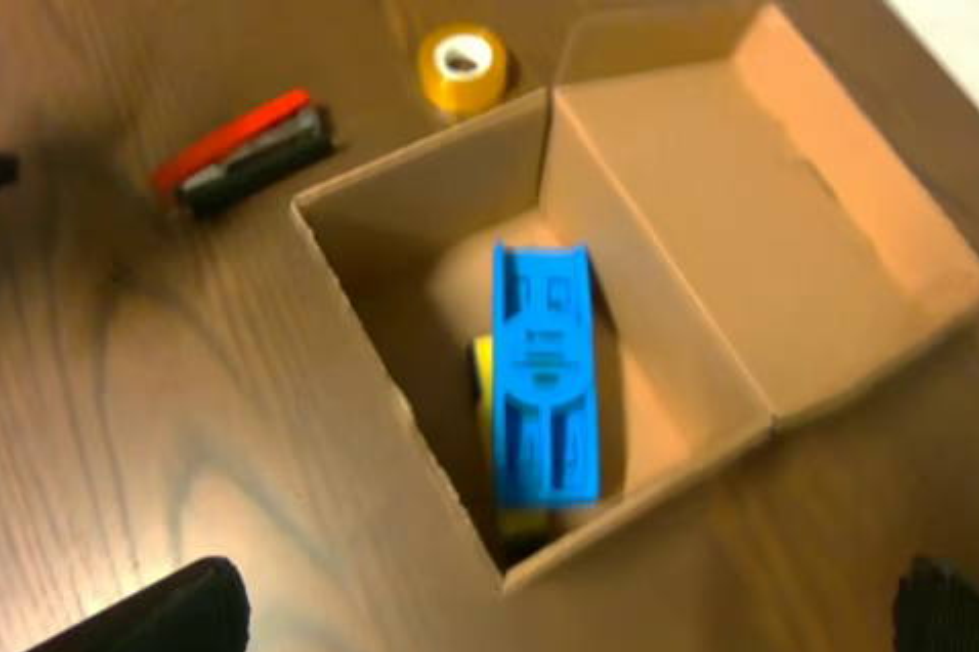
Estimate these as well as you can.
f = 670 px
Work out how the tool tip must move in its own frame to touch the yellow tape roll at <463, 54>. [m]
Left 0.068 m, up 0.077 m, forward 0.399 m.
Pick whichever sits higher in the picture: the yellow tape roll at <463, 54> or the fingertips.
The yellow tape roll at <463, 54>.
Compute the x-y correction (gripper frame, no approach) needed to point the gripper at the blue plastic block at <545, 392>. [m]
Left 0.011 m, down 0.081 m.
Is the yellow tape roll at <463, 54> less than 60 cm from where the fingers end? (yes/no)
Yes.
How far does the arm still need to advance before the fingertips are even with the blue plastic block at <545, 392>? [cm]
~23.0 cm.
